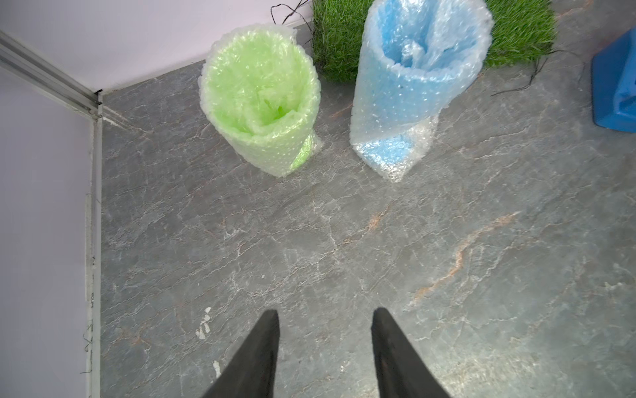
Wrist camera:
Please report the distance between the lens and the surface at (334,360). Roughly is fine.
11 in
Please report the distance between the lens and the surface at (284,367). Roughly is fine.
11 in
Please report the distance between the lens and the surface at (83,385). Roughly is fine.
12 in
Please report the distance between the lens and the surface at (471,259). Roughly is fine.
11 in
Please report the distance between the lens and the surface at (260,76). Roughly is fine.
8 in
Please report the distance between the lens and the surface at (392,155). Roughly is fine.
12 in
